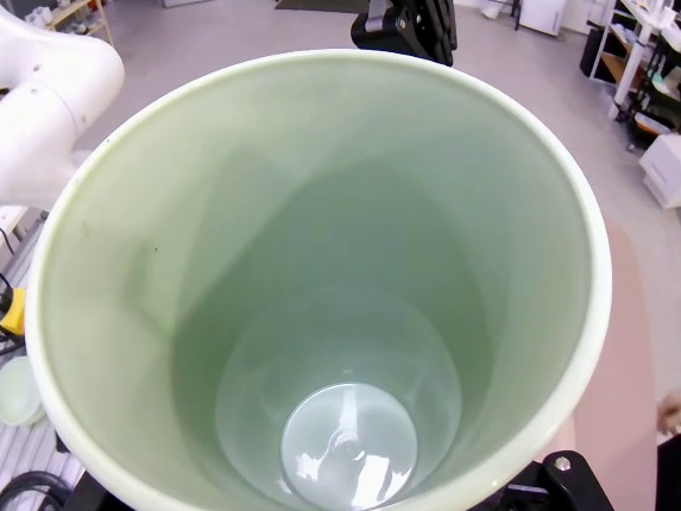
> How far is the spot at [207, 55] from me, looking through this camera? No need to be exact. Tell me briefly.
The depth is 9 feet.
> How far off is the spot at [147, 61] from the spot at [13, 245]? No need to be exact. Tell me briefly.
Around 8 feet.
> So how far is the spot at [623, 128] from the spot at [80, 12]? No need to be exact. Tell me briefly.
Approximately 12 feet.
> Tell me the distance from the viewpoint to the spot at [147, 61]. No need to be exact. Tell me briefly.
It's 9 feet away.
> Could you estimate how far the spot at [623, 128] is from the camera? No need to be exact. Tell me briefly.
Around 7 feet.
